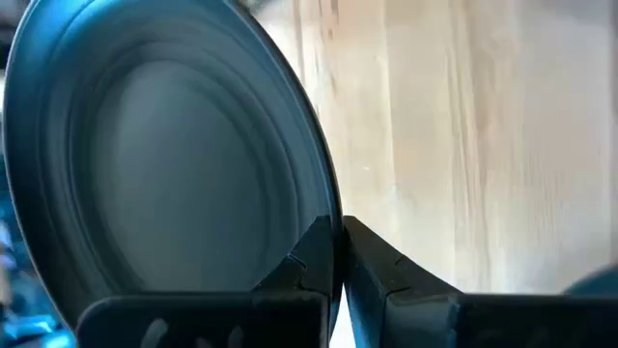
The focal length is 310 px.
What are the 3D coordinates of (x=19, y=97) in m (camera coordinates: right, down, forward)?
(-0.146, -0.040, 0.155)

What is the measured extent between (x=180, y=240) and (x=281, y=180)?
6.6cm

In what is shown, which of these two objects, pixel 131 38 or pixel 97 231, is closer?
pixel 131 38

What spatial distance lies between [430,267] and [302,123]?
7.98 inches

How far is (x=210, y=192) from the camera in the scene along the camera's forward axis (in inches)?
5.63

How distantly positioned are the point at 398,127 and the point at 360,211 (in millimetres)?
84

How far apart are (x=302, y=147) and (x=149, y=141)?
0.085m

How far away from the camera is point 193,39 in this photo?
124 mm

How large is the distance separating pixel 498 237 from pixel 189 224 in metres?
0.207

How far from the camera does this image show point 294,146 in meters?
0.119

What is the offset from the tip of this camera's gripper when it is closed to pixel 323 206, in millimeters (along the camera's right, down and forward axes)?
(-5, -8, 5)

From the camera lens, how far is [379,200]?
10.95 inches

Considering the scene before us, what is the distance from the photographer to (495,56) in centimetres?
21.2

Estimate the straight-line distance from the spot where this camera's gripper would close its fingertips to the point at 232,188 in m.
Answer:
0.055

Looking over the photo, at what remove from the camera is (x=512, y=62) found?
206mm

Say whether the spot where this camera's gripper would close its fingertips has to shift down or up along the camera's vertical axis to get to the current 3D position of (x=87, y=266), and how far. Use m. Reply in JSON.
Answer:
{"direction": "down", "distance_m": 0.032}

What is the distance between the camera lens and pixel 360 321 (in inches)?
3.06

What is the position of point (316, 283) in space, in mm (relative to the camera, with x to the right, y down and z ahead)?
(1, 21, 61)

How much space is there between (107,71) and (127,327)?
0.155 meters

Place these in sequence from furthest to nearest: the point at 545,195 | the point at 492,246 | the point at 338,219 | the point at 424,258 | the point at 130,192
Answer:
the point at 424,258
the point at 492,246
the point at 545,195
the point at 130,192
the point at 338,219

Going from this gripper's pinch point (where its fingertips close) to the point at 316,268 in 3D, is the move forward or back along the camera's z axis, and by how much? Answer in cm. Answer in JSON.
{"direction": "back", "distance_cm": 4.2}

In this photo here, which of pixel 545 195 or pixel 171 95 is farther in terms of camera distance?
pixel 545 195

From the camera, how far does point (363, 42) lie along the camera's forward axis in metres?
0.271

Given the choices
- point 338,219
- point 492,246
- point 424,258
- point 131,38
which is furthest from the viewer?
point 424,258

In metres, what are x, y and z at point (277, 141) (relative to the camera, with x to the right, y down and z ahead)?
(-0.013, -0.014, 0.123)

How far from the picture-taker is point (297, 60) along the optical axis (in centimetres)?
31.7

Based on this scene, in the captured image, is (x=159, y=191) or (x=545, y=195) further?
(x=545, y=195)
